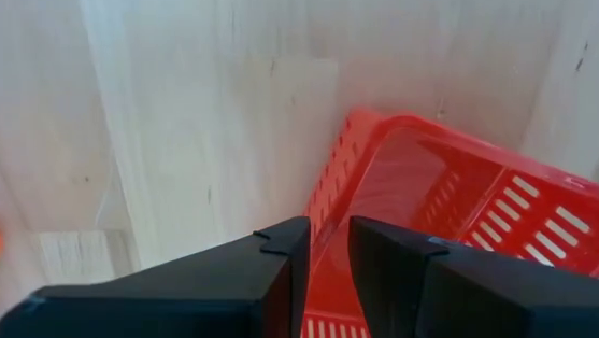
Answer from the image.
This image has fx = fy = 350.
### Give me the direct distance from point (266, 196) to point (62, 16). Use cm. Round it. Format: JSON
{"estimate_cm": 11}

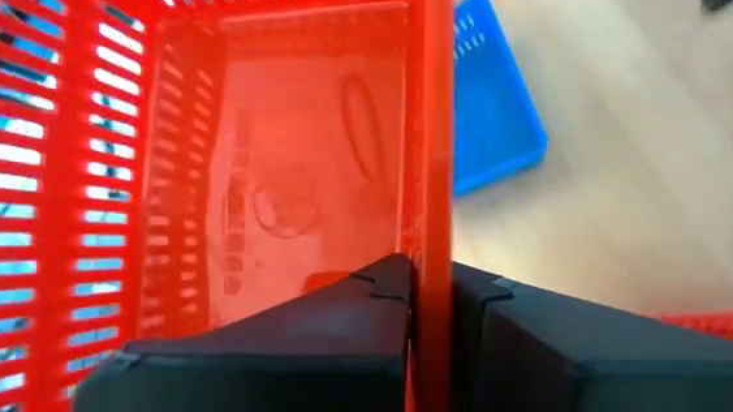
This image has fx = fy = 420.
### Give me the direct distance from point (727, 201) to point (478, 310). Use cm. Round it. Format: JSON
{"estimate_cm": 32}

